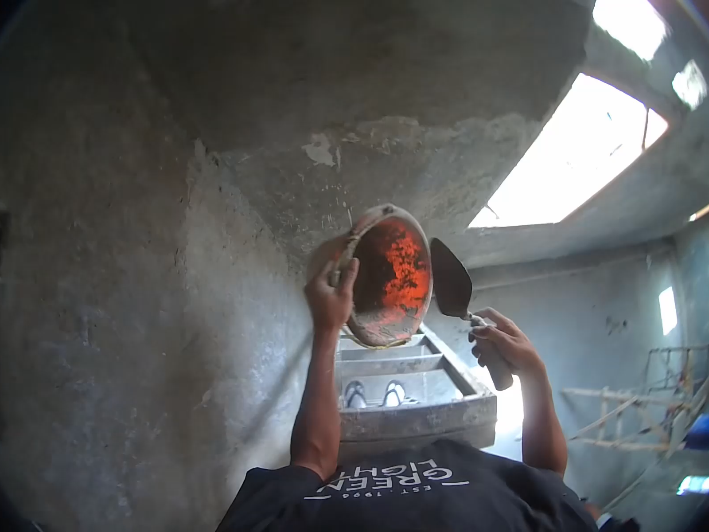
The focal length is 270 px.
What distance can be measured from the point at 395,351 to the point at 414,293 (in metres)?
1.672

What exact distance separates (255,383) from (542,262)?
2.552 m

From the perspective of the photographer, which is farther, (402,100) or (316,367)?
(402,100)

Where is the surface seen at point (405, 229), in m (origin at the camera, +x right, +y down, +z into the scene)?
(0.115, -0.084, 0.611)

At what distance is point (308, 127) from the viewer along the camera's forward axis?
61.5cm

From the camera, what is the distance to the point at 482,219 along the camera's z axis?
4.661 ft

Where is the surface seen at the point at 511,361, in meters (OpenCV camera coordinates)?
(0.247, 0.150, 0.361)

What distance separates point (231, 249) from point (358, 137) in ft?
1.607

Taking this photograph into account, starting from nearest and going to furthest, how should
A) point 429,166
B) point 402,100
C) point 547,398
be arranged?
point 547,398 → point 402,100 → point 429,166

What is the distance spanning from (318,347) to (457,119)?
64.5 cm

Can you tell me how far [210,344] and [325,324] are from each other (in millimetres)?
374

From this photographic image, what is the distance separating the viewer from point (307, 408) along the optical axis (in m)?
0.386

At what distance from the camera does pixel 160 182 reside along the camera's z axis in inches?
16.43

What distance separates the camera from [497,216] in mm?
1417

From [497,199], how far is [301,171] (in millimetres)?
1189

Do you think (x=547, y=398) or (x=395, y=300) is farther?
(x=395, y=300)

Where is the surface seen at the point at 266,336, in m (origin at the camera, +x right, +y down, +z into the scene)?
(-0.350, 0.283, 1.030)

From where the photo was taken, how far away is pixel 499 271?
7.120ft

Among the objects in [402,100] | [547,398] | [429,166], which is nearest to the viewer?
[547,398]

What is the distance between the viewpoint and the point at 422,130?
0.660m

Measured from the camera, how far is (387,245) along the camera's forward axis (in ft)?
2.200

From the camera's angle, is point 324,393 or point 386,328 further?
point 386,328

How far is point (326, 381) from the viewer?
15.54 inches
